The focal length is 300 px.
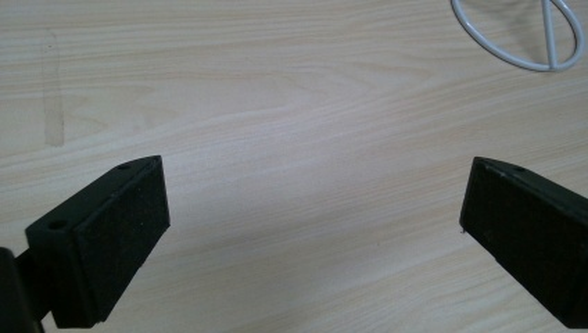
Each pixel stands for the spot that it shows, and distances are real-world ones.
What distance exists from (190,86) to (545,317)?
0.878 ft

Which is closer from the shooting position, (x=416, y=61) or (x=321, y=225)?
(x=321, y=225)

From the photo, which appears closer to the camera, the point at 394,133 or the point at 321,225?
the point at 321,225

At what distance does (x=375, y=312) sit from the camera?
168mm

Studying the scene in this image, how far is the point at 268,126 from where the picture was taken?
0.202m

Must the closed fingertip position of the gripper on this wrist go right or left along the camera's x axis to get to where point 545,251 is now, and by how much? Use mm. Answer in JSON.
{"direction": "right", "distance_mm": 48}

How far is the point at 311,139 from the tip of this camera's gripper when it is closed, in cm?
9.4

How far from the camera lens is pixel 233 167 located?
0.187 metres

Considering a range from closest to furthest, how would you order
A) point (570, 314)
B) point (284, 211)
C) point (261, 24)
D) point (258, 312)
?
point (570, 314) → point (258, 312) → point (284, 211) → point (261, 24)

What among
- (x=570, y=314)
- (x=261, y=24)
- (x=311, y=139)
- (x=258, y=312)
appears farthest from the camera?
(x=261, y=24)

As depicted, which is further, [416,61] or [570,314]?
[416,61]

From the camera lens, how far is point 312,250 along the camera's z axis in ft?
0.577

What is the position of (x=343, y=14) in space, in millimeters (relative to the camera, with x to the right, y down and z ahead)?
(42, -129, 254)

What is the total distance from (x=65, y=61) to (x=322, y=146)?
0.583 ft

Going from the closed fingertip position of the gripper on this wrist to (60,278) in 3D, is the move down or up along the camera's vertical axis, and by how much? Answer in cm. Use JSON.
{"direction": "down", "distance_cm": 2.0}

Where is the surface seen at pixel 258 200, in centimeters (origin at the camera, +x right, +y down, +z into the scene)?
(-2.1, 2.0, 18.2)

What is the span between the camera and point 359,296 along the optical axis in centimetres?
17.0

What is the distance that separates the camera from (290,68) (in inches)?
8.81

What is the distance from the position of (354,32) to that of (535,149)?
17.0 centimetres

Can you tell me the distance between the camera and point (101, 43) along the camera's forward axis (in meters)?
0.205

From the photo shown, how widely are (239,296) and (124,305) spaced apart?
0.057 metres

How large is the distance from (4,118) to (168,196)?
10.7 centimetres

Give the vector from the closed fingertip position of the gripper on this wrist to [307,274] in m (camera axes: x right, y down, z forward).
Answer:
(-0.003, 0.059, 0.059)

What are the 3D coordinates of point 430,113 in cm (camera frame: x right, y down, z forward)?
(10.4, -4.1, 23.0)

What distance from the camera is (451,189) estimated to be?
20.7cm

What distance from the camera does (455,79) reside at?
0.812ft
